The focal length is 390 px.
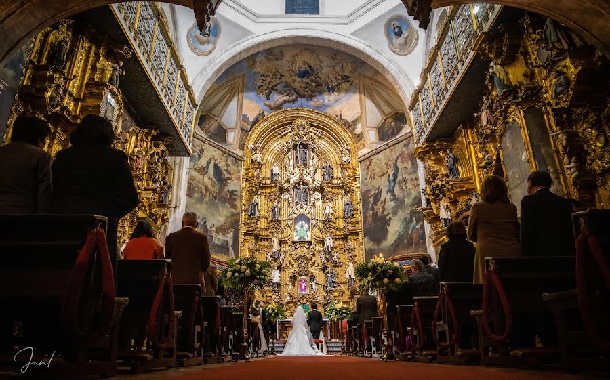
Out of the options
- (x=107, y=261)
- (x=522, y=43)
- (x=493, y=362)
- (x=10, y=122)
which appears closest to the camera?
(x=107, y=261)

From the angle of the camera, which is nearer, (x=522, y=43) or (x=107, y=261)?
(x=107, y=261)

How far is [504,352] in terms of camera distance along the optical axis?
348cm

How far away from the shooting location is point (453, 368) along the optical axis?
3502 mm

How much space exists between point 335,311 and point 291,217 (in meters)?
6.70

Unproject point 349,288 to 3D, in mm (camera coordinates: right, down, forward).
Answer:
(2226, 4962, 19703)

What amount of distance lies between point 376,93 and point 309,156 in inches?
212

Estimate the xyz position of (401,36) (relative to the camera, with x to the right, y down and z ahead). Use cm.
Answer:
(432, -688, 1756)

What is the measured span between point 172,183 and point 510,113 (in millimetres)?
11835

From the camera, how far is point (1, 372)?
221cm

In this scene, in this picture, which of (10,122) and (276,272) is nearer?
(10,122)

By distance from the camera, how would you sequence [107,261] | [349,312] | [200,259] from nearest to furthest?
[107,261], [200,259], [349,312]

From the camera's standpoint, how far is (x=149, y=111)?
11.6m

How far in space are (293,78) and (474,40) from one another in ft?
43.6

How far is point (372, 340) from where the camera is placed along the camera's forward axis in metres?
7.92

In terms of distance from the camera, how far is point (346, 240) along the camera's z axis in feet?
69.7

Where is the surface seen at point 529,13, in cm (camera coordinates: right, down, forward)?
(441, -347, 773)

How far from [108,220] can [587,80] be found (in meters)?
6.85

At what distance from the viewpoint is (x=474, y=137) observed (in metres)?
12.1

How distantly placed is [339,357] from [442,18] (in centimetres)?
1161

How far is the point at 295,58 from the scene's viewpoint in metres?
20.5

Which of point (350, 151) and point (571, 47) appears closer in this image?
point (571, 47)

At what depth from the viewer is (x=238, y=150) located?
22.1 m
